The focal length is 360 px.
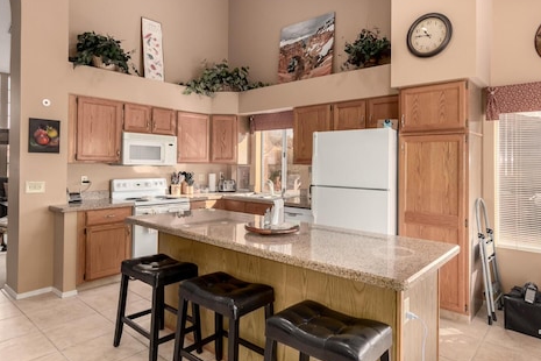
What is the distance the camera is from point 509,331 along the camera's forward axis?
3160mm

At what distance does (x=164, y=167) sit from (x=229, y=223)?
289 cm

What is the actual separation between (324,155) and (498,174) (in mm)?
1757

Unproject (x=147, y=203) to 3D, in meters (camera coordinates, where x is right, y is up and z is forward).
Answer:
(-1.48, -0.26, 4.38)

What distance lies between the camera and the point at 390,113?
3954 millimetres

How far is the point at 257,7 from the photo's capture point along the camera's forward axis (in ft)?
18.6

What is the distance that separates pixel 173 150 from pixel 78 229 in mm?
1662

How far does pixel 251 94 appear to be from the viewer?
17.6 ft

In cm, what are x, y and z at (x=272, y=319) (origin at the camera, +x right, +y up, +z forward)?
(1, -64, 173)

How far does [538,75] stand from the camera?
10.9 feet

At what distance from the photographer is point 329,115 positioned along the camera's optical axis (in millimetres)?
4452

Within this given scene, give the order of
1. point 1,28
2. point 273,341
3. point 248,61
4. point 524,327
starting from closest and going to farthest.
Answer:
1. point 273,341
2. point 524,327
3. point 248,61
4. point 1,28

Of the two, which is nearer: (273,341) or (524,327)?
(273,341)

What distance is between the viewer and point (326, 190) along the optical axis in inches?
151

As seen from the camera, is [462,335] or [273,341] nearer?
[273,341]

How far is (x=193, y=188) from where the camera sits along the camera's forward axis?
559 cm

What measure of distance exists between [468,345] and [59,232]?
3908 millimetres

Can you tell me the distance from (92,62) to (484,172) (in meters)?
4.49

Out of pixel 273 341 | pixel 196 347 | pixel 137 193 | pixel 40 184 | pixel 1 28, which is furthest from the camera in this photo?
pixel 1 28

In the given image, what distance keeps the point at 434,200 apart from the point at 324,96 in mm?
1854

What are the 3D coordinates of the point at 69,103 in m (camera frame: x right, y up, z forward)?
(-2.24, 0.87, 3.99)

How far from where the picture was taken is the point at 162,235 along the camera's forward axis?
314cm

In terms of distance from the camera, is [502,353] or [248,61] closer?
[502,353]
